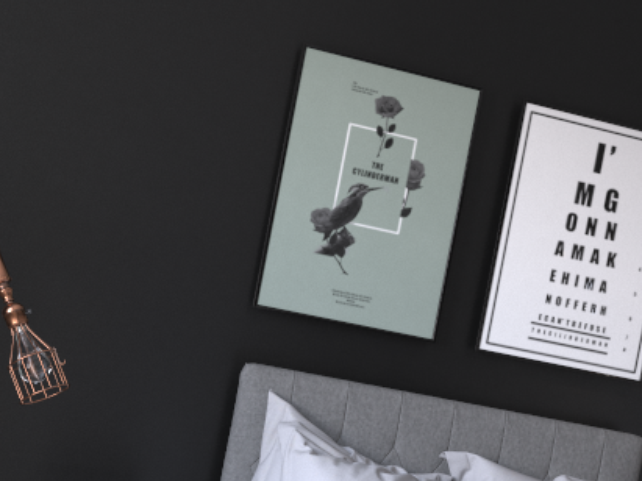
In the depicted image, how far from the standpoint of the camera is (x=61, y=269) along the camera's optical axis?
5.41 meters

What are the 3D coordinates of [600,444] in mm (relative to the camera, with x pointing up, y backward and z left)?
(-861, -5807, -1181)

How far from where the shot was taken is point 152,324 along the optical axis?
216 inches

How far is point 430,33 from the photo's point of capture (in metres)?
5.83

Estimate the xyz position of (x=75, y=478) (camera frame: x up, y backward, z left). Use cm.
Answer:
(-94, -540, 97)

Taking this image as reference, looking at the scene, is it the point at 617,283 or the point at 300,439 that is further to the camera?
the point at 617,283

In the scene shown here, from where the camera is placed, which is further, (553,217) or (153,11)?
(553,217)

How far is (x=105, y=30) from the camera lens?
216 inches

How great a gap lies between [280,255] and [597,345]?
145 centimetres

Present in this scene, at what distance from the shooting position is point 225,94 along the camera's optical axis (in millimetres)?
5598

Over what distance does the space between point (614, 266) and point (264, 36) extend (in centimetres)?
178

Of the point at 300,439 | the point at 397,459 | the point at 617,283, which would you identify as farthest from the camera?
the point at 617,283

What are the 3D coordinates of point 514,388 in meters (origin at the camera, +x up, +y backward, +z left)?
(-0.63, -5.89, -0.83)

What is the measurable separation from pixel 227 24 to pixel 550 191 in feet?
4.99

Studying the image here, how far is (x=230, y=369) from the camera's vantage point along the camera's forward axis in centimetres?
557

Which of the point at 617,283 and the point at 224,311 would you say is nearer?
the point at 224,311

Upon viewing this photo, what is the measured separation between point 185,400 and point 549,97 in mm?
2007

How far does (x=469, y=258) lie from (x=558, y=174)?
1.71 feet

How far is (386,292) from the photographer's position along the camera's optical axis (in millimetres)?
5697

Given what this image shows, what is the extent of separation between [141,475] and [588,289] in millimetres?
2050

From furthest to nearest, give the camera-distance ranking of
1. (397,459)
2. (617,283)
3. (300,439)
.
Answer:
(617,283) → (397,459) → (300,439)

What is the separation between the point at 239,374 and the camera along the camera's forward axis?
18.3 feet

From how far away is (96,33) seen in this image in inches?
215
